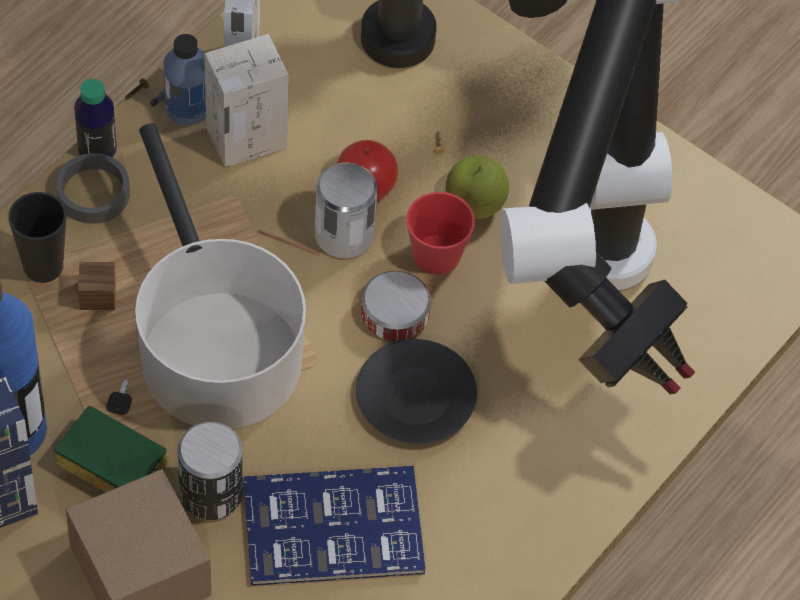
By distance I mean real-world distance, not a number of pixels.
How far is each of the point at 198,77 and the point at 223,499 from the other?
0.577 metres

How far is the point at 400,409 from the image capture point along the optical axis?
318.8 centimetres

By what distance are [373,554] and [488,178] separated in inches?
20.33

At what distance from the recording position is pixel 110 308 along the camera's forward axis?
3.245m

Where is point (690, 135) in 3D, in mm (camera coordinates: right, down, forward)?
(502, -284, 4589)

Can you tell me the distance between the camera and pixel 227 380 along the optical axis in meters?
3.068

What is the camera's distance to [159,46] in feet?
15.218

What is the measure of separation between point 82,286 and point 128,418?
0.175 metres

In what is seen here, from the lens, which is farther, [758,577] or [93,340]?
[758,577]

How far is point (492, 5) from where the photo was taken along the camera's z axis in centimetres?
472.3

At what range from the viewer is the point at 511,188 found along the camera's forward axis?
337.5cm

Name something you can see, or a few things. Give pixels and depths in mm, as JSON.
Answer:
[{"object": "can", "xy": [395, 305], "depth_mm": 3231}]

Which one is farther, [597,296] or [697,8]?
[697,8]

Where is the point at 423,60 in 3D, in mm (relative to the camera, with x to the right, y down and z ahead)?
(31, -313, 3473)

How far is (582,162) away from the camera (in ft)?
9.650

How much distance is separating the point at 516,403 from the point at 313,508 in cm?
28.8

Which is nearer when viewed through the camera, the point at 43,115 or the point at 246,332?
the point at 246,332

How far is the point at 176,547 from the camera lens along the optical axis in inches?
117.20
